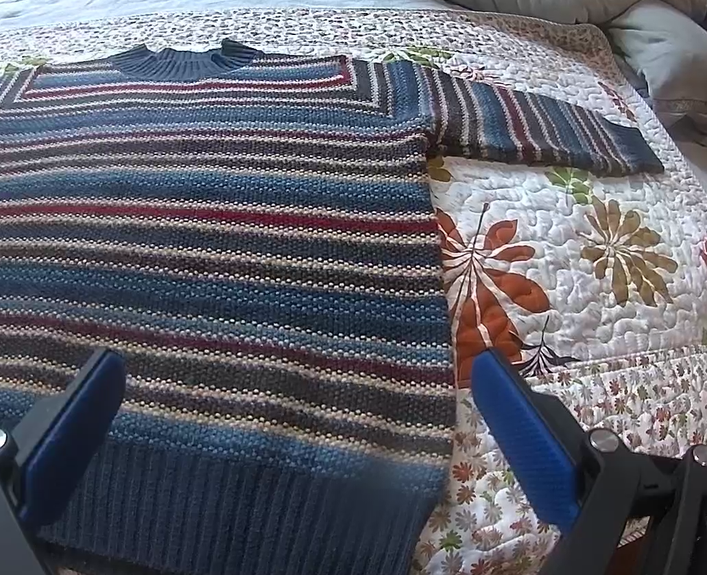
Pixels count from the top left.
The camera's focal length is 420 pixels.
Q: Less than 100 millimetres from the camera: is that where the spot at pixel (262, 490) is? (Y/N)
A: N.
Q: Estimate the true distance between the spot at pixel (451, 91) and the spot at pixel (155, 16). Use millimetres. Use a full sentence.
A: distance from the spot at pixel (451, 91) to the spot at pixel (155, 16) is roughly 529 millimetres
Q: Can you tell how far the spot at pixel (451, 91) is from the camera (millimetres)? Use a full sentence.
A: From where the picture was taken, the spot at pixel (451, 91) is about 465 millimetres away.
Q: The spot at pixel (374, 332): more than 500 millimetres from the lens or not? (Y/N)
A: N.
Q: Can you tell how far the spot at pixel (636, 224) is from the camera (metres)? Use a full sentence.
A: From the lens, the spot at pixel (636, 224) is about 0.397 metres away.
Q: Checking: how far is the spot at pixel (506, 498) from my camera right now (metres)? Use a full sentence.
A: Measured from the camera, the spot at pixel (506, 498) is 0.244 metres away.
